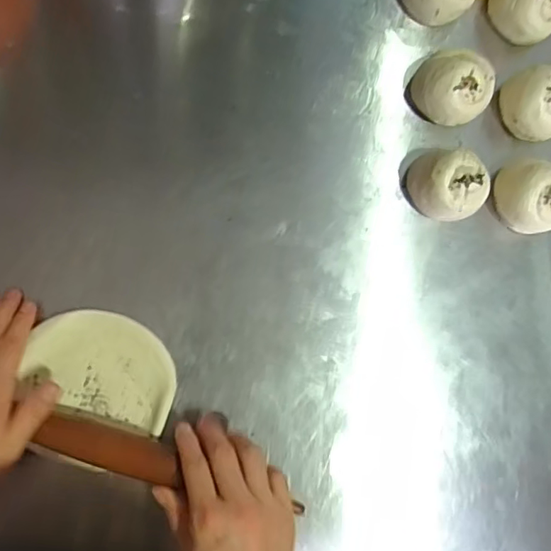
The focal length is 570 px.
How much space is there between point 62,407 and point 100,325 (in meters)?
0.073

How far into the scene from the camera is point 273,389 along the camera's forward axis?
503 millimetres

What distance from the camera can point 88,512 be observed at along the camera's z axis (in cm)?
52.9

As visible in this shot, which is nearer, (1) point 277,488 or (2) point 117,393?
(1) point 277,488

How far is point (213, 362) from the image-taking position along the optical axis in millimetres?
499

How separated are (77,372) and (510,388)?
0.392 metres

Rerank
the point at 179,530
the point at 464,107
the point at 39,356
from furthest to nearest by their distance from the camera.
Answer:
the point at 464,107 > the point at 39,356 > the point at 179,530

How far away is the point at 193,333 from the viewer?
1.637ft

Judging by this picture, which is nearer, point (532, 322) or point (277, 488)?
point (277, 488)

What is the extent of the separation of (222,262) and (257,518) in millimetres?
218

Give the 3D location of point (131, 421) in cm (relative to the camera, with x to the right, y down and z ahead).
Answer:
(-12.0, 12.2, 47.2)

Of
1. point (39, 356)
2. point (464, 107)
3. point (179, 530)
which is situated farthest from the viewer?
point (464, 107)

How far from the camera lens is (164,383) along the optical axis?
0.477 m

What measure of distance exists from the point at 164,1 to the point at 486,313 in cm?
50.8

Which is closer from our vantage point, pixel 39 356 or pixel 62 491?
pixel 39 356

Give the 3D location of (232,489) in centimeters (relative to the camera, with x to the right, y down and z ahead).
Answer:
(-3.1, 15.6, 41.0)

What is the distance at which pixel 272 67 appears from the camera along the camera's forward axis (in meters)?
0.537

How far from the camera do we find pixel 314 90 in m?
0.541

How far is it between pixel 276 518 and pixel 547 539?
27.4 cm

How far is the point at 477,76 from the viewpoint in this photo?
51.2 centimetres

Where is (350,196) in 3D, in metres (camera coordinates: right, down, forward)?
(0.070, -0.074, 0.530)

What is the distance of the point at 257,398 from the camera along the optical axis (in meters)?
0.501

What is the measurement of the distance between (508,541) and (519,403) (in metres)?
0.127
